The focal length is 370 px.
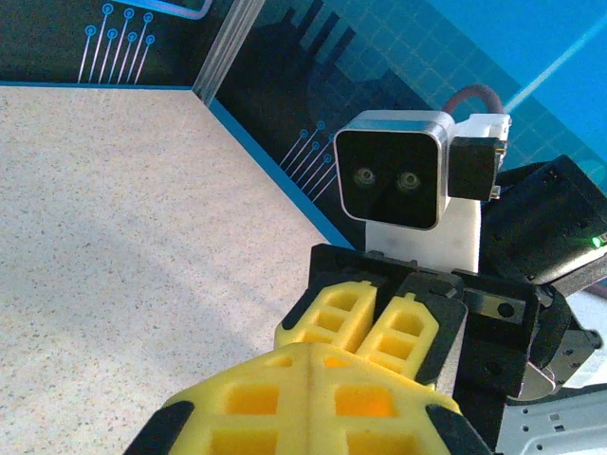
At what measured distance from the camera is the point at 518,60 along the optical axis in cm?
55.3

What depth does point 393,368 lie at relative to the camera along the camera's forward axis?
11.2 centimetres

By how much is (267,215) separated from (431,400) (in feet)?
2.022

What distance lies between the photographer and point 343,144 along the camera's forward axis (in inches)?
5.72

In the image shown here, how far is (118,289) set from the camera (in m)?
0.422

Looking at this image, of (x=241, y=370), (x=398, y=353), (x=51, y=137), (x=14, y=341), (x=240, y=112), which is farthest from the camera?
(x=240, y=112)

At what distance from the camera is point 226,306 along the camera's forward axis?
493 mm

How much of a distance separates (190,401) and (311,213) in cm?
71.2

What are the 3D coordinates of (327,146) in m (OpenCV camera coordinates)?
(0.049, -0.163, 0.749)

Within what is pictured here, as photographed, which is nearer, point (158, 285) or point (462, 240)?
point (462, 240)

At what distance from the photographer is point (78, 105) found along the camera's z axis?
0.575m

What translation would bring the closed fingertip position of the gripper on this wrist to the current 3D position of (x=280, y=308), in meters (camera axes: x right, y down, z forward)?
(-0.035, 0.086, 0.452)

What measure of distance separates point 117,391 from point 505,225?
0.368 meters

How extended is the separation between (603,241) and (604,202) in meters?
0.019

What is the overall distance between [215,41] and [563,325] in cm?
79.3

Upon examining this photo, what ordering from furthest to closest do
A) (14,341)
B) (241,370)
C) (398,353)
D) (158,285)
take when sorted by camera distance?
(158,285) → (14,341) → (398,353) → (241,370)

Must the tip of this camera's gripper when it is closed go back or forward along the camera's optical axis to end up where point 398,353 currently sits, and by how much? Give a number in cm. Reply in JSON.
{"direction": "forward", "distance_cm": 2.6}

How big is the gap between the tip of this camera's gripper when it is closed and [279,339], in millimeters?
36

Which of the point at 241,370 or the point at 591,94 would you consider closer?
the point at 241,370

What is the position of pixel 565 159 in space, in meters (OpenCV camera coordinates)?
(0.138, -0.035, 0.192)

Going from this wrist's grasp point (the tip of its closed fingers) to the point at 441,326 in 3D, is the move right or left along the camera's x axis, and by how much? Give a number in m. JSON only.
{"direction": "right", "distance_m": 0.045}

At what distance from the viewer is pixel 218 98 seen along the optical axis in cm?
85.5

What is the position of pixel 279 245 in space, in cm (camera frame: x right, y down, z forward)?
(-4.2, 3.1, 63.8)

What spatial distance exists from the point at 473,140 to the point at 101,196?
0.488 metres

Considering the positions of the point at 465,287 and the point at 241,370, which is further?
the point at 465,287

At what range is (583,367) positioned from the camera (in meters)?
0.236

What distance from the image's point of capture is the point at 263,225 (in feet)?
2.121
